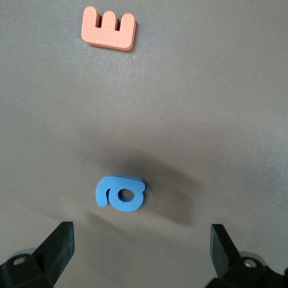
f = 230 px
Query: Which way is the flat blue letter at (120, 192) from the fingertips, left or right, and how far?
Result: 16 mm left.
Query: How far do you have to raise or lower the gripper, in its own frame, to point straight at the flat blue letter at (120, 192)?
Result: 29 mm up.
